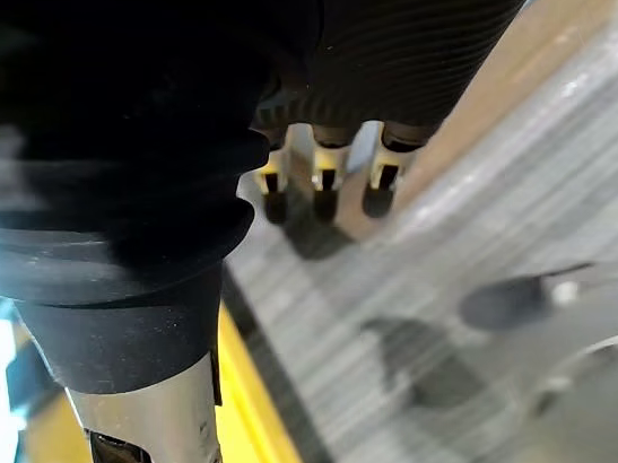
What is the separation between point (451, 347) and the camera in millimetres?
527

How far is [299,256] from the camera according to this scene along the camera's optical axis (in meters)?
0.65

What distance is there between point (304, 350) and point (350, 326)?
96 millimetres

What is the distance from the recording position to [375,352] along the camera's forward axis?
1.839 feet

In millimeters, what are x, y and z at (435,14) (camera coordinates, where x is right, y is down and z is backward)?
(24, -41, -70)

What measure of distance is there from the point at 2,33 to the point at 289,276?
1.918 feet

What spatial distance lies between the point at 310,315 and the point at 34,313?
0.56 metres

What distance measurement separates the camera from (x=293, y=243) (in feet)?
2.16

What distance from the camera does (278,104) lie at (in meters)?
0.09

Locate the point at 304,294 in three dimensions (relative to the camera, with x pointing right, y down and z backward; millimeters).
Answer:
(-9, 117, -625)

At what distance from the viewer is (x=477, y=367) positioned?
51.0 cm

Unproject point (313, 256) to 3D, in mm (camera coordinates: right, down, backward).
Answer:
(7, 48, -636)

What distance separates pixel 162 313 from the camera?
0.07m

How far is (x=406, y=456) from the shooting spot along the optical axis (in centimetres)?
51.1

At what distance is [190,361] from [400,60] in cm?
8.8

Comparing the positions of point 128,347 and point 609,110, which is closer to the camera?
point 128,347

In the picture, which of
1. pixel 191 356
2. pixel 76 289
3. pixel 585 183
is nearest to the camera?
pixel 76 289

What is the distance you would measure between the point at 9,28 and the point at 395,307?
0.56 metres

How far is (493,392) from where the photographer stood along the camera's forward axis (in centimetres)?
49.6

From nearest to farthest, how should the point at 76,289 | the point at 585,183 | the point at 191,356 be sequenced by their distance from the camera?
1. the point at 76,289
2. the point at 191,356
3. the point at 585,183

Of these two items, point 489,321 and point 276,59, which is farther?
point 489,321

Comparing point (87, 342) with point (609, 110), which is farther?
point (609, 110)

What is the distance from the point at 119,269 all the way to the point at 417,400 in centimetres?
56.7
